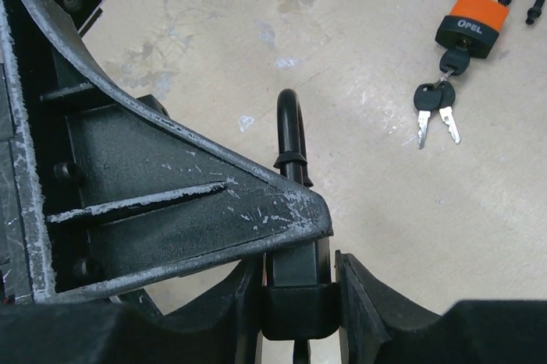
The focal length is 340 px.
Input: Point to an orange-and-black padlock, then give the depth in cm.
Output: <473, 26>, 26.8 cm
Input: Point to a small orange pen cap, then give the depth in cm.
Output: I don't see the small orange pen cap anywhere in the frame.
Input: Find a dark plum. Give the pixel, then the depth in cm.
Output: I don't see a dark plum.
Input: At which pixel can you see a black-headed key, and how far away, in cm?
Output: <454, 61>, 27.3 cm
